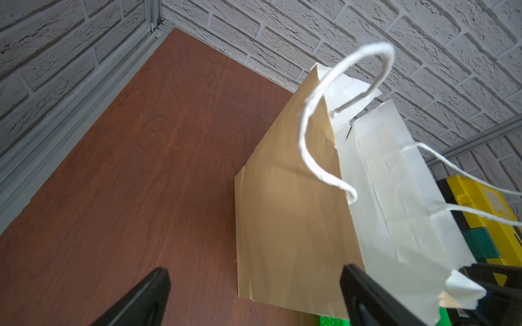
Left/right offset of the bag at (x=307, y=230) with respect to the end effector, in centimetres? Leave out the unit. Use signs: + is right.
+4.5
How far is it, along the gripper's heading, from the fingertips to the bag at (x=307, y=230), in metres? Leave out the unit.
0.061
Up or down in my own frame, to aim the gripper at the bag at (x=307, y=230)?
down
